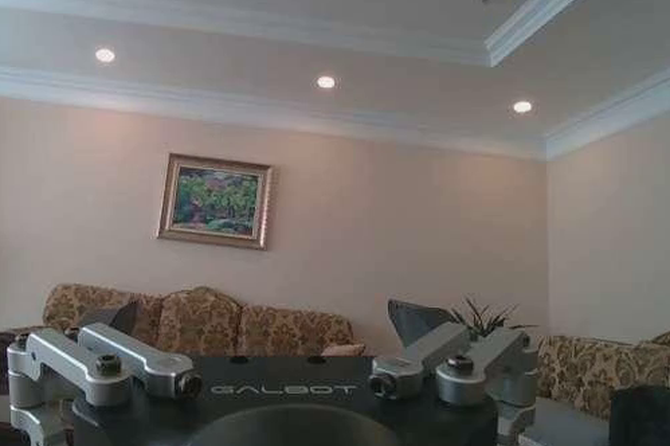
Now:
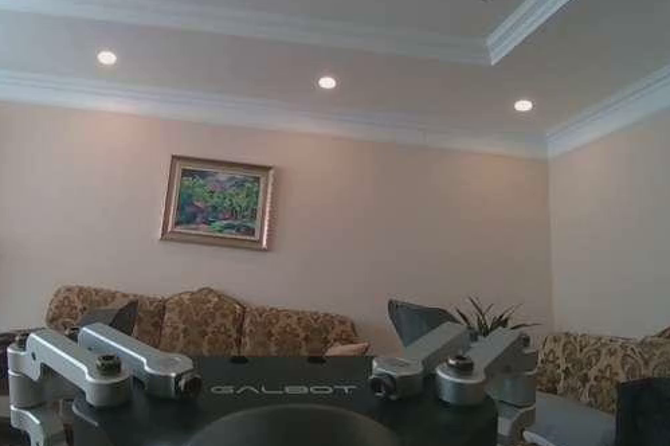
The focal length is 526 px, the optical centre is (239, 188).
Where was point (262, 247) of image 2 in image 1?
[259, 246]
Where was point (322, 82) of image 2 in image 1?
[321, 82]
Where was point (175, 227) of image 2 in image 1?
[172, 226]
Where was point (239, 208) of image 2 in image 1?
[237, 207]
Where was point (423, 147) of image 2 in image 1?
[422, 147]
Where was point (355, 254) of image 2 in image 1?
[352, 254]
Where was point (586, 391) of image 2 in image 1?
[580, 396]
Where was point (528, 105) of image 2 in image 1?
[527, 106]
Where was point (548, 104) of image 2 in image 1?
[547, 105]
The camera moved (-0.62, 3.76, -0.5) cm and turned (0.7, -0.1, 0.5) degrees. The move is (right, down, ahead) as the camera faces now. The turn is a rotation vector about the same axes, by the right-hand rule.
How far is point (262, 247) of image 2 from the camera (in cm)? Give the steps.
Same point in image 1: (259, 246)
Lens distortion: small
Without the rotation = (259, 246) rotated by (-0.7, 0.1, -0.5) degrees = (260, 252)
Shift in y = 252 - 247 = 5 px, too small to triangulate
Depth ~ 375.1 cm
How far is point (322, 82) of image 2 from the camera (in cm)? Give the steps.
Same point in image 1: (321, 82)
Lens distortion: small
Without the rotation = (321, 82) rotated by (-0.7, 0.1, -0.5) degrees = (321, 88)
Shift in y = 88 - 82 = 6 px, too small to triangulate
Depth ~ 359.9 cm
